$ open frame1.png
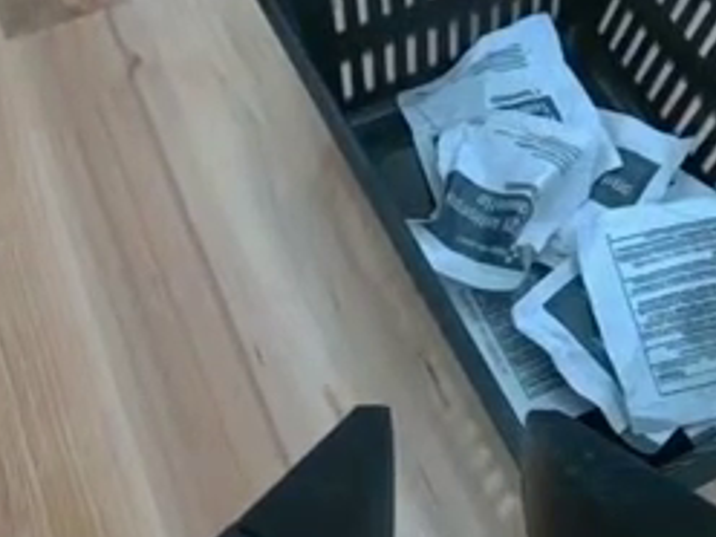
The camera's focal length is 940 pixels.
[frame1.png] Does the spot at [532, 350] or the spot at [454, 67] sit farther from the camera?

Looks like the spot at [454, 67].

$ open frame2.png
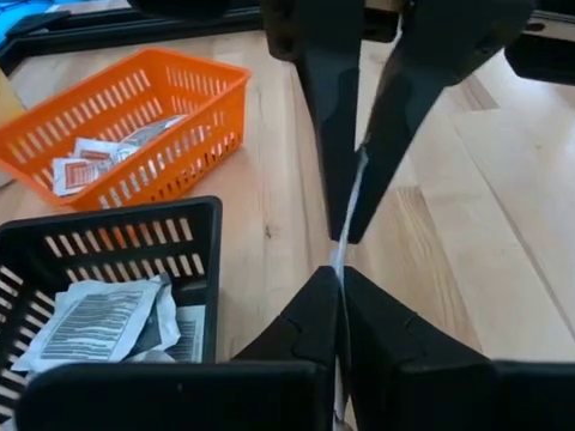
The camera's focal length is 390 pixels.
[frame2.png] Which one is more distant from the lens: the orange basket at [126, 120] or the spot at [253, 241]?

The orange basket at [126, 120], by depth.

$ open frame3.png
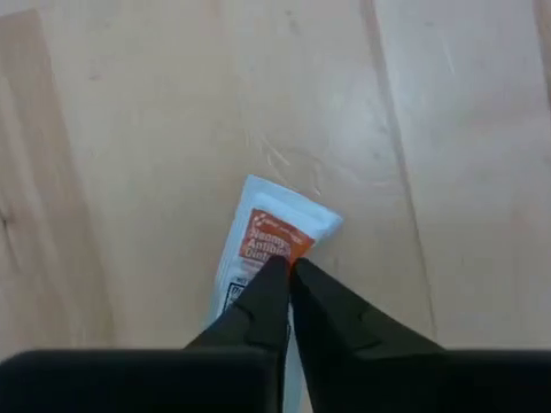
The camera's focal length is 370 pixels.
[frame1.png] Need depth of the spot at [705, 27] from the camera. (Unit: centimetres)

Depth: 24.1 centimeters.

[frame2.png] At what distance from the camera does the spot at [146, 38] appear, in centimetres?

The camera is 48.5 centimeters from the spot at [146, 38].

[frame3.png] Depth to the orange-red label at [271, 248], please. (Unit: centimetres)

10.2 centimeters, roughly.

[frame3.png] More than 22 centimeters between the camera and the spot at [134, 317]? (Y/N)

N

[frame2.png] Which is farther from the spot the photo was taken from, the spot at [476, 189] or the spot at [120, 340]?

Farther: the spot at [476, 189]

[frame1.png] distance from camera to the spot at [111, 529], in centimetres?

Maybe 22.2 centimeters.

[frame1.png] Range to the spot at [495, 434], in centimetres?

Depth: 23.2 centimeters.

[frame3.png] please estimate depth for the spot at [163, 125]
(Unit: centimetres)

Depth: 9.9 centimeters.

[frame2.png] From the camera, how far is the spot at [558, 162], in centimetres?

26.3 centimeters.

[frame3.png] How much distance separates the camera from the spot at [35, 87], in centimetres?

9.7 centimeters from the camera.

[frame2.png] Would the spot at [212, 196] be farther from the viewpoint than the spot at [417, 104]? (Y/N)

Y

